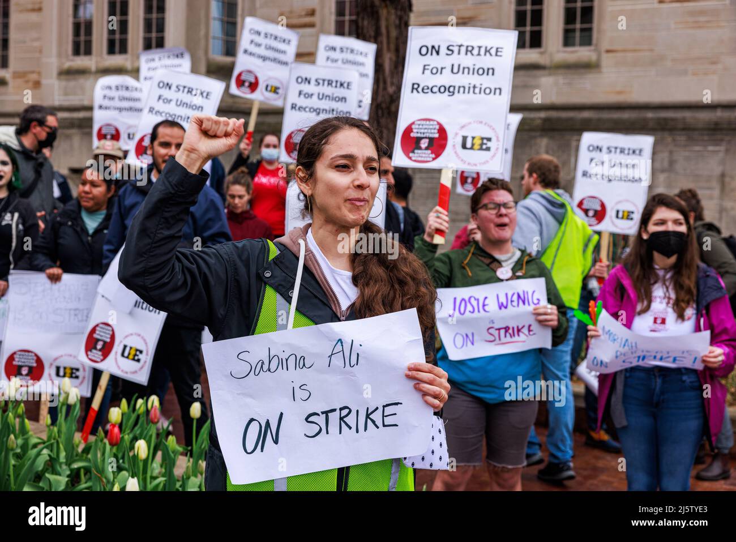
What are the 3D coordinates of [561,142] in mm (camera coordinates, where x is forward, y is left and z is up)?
(13898, -3161, 2101)

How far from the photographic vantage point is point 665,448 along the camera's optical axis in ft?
13.8

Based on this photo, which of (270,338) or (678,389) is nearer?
(270,338)

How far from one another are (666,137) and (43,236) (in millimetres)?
10307

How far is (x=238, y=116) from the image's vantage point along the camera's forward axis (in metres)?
15.9

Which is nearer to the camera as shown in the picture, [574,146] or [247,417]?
[247,417]

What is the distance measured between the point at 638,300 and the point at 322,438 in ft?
8.38

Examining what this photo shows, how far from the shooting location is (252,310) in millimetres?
2363

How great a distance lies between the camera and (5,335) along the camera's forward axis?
5613 millimetres

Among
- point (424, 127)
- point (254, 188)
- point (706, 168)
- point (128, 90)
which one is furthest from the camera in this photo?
point (706, 168)

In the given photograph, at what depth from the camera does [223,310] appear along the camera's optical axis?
7.70 ft

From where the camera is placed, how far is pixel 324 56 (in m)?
9.42

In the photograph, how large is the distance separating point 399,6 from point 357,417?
7.29m

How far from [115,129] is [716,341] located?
748cm

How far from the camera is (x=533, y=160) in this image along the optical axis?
6.27 m

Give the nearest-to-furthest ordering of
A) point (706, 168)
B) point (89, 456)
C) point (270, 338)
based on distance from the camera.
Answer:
point (270, 338), point (89, 456), point (706, 168)

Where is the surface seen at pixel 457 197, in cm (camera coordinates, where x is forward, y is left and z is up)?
(1432, -151, 123)

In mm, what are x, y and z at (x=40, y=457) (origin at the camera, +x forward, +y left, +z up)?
(3830, 1476, -842)

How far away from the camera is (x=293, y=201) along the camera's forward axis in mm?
2930

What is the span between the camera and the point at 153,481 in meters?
3.92

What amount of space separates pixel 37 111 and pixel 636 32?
9.79 m

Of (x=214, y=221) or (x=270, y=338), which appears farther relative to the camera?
(x=214, y=221)

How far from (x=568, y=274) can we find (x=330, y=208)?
13.2ft
